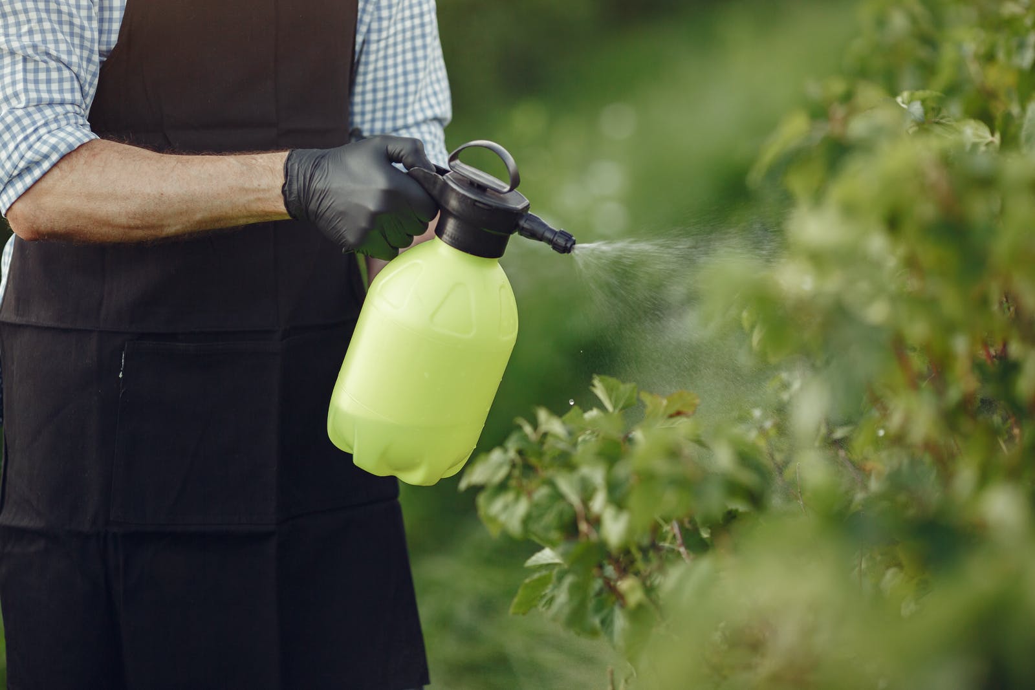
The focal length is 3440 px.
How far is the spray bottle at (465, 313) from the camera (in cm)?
283.0
